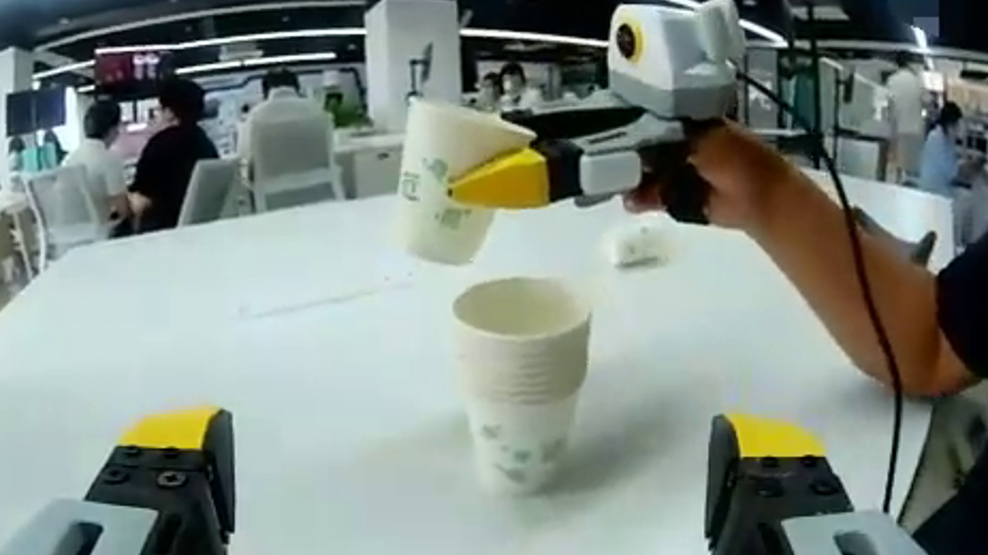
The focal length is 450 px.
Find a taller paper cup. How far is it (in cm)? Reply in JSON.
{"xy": [451, 139], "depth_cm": 22.9}
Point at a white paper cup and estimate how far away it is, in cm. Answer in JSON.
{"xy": [517, 438], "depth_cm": 21.6}
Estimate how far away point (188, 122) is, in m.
1.760
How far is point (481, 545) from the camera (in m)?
0.199
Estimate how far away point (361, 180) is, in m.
2.955
